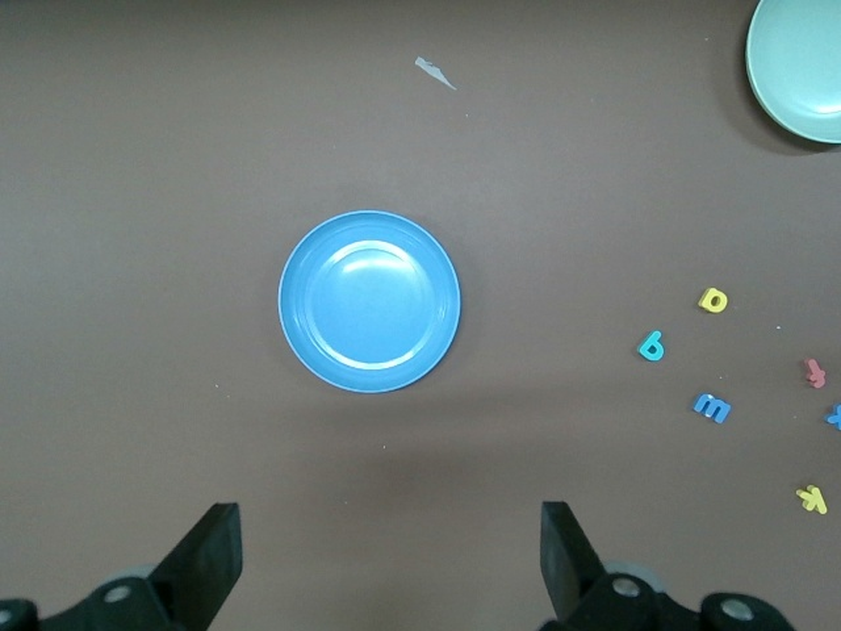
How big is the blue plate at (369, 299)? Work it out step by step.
Actual span ≈ 19.9 cm
Edge pixels: (369, 210), (369, 392)
Apparent span = 392 − 210 = 182 px
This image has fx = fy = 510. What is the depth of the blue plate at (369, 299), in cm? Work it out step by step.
Distance from the camera = focal length × actual span ÷ apparent span = 510 × 19.9 ÷ 182 = 55.8 cm
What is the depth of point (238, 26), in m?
0.555
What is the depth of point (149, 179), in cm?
57.1
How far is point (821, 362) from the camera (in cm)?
56.8
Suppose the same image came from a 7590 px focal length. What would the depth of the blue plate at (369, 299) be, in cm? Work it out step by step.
Distance from the camera = focal length × actual span ÷ apparent span = 7590 × 19.9 ÷ 182 = 829.9 cm
